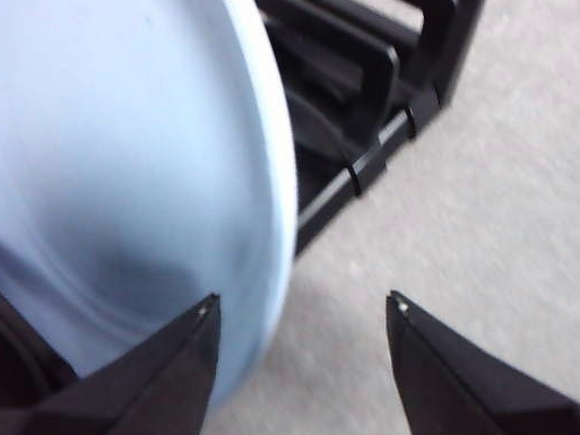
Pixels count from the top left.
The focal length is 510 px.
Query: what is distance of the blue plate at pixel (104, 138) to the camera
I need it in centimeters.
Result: 17.6
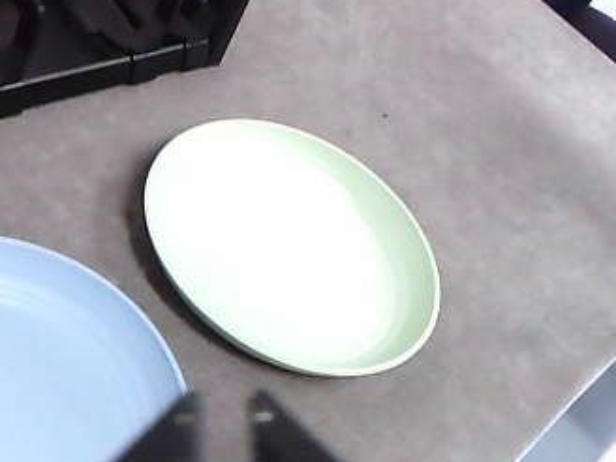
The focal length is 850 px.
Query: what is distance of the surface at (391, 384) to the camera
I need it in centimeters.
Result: 51.9
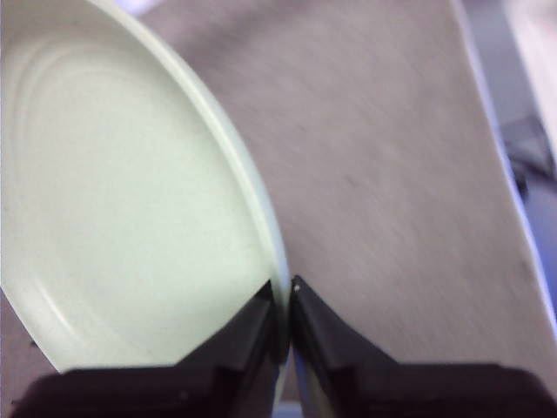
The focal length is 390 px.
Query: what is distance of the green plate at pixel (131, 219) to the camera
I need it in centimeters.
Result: 16.3
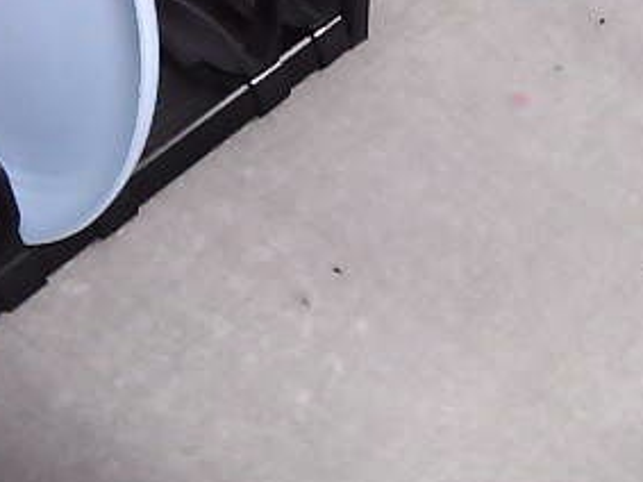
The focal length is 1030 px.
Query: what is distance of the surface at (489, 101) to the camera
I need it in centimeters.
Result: 59.3
